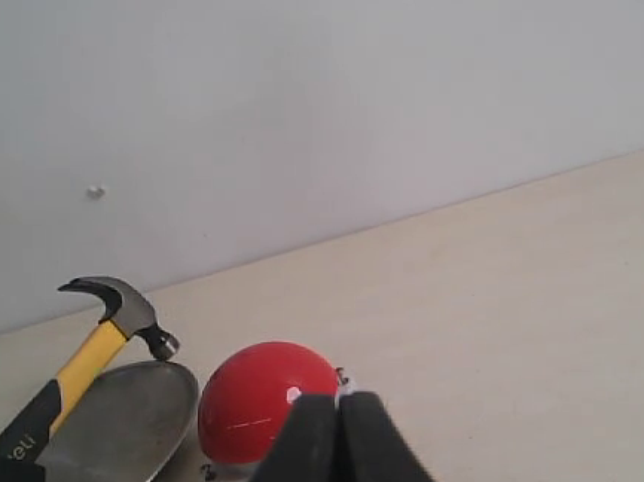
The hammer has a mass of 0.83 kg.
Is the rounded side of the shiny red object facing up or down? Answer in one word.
Up

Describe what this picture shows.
A claw hammer, a round grey dish and a shiny red dome-shaped object sit on a pale surface in front of a plain light wall, with a dark gripper at the bottom edge.

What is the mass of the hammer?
The hammer has a mass of 0.83 kg.

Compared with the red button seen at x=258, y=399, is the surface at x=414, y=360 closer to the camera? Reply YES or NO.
NO.

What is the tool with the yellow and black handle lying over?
It is lying over a round grey dish.

